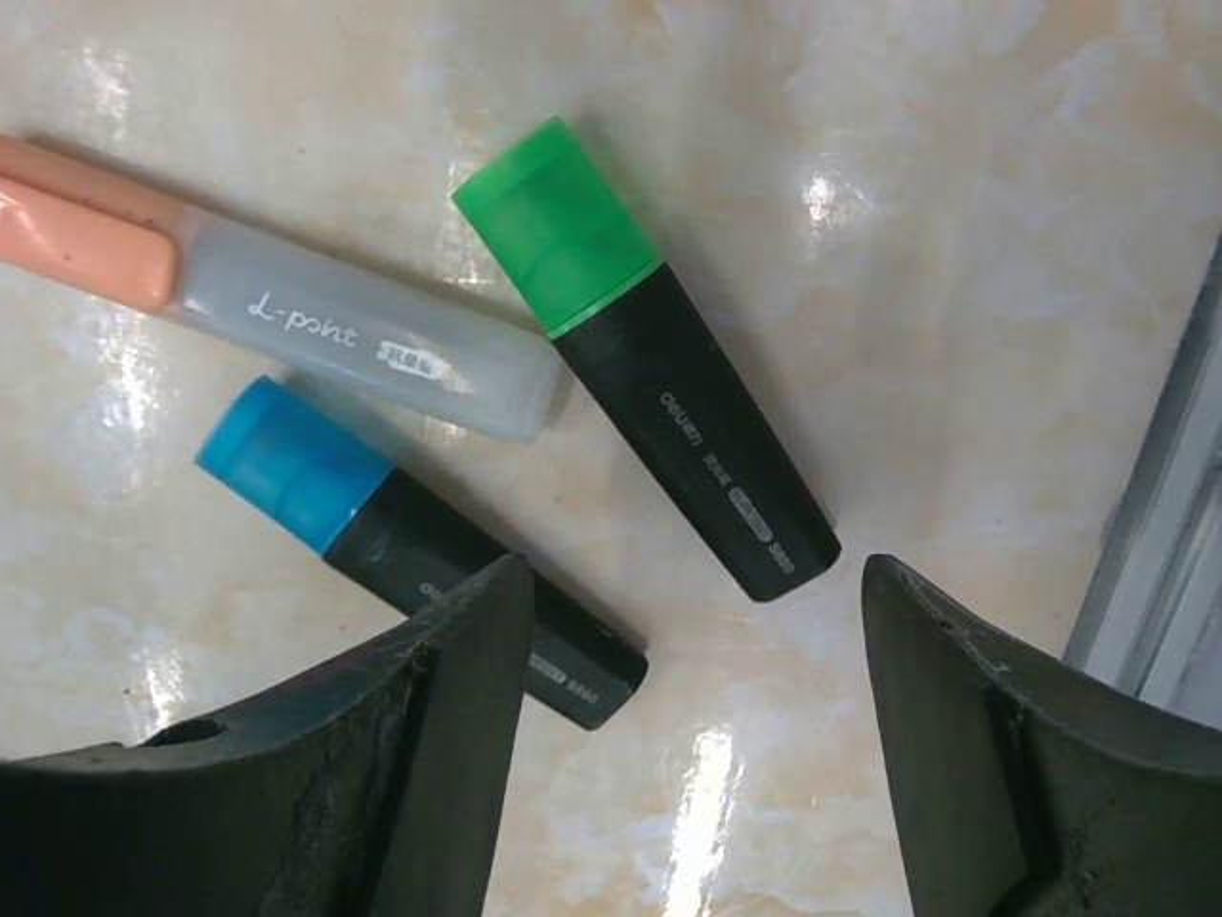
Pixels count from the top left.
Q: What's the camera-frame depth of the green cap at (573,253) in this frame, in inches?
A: Depth: 6.1 in.
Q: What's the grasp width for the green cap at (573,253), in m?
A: Maybe 0.025 m.
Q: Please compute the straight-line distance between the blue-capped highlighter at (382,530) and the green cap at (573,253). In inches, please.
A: Close to 2.8 in.
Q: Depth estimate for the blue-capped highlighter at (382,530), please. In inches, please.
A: Its depth is about 6.8 in.
